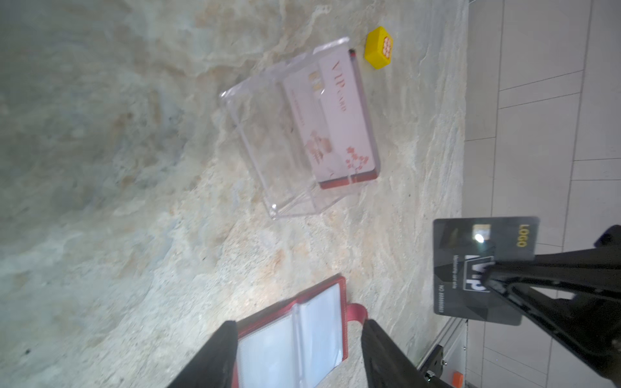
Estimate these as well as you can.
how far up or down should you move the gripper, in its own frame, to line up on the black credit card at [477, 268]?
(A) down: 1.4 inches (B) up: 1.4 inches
(A)
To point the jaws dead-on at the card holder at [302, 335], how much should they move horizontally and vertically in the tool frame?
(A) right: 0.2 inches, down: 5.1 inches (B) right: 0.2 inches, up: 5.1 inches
(A)
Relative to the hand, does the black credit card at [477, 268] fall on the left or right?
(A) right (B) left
(A)
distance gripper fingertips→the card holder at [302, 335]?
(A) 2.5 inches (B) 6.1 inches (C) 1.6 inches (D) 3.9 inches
(B)
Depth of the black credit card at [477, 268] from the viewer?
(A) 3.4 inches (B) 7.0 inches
(B)
